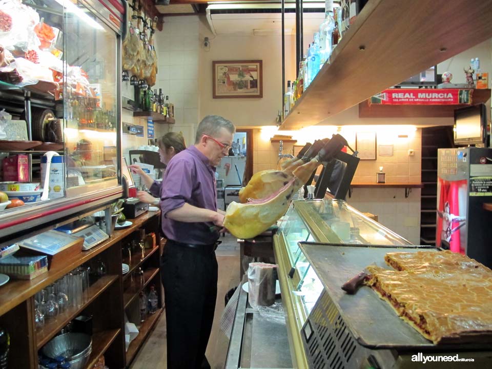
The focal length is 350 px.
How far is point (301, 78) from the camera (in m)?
2.34
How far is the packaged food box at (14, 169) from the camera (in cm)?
181.0
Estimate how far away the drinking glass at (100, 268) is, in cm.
250.0
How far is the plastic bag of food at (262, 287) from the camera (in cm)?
163.1
